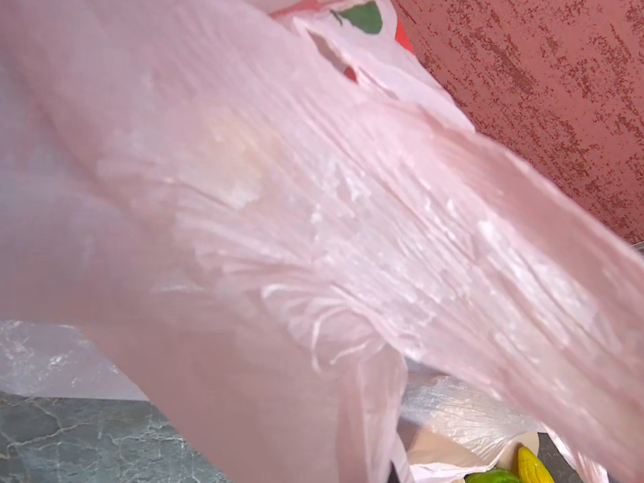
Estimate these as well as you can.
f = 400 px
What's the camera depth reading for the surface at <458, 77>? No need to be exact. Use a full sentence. The z-distance from the camera to the surface at <458, 77> is 54 centimetres.
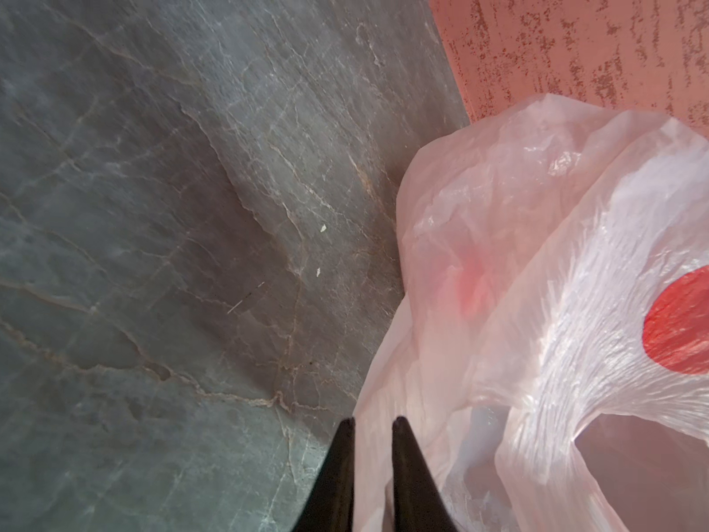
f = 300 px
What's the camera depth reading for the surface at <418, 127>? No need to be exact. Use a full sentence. The z-distance from the camera to the surface at <418, 127> is 33 centimetres.
